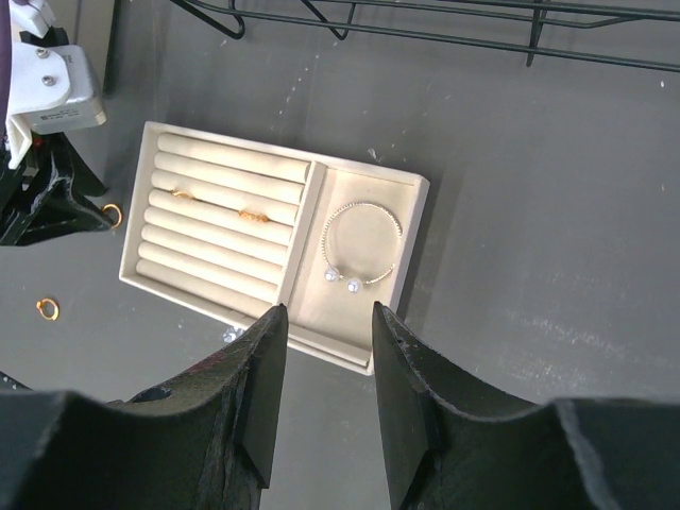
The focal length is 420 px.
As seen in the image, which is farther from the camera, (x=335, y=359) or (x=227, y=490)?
(x=335, y=359)

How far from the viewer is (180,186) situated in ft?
1.10

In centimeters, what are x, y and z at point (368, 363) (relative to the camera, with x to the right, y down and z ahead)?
(1.9, 7.1, 27.9)

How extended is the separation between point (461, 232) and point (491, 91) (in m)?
0.09

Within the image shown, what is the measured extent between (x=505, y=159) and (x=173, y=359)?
31.1 cm

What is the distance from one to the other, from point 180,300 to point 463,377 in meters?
0.28

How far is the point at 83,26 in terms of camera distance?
346 millimetres

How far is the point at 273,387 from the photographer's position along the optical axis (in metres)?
0.11

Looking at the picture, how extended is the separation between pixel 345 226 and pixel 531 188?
12.4 cm

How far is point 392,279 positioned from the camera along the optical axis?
0.27 meters

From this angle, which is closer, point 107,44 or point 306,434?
point 306,434

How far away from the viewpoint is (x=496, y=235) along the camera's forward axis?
0.875 feet

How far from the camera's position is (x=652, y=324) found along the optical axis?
0.781 feet

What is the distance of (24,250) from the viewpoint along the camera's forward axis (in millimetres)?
432

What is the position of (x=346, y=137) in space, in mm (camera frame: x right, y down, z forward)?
(5, -87, 301)

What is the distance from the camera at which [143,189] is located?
34.2cm

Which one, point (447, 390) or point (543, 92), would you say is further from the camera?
point (543, 92)
